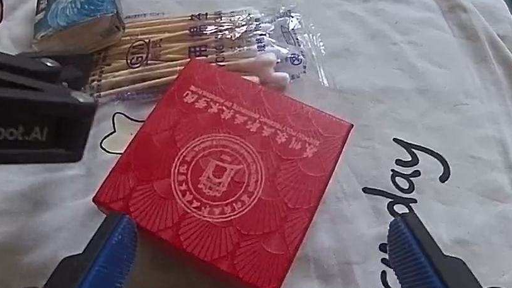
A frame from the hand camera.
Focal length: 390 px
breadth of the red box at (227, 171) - 6.8 cm
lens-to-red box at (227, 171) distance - 12.9 cm
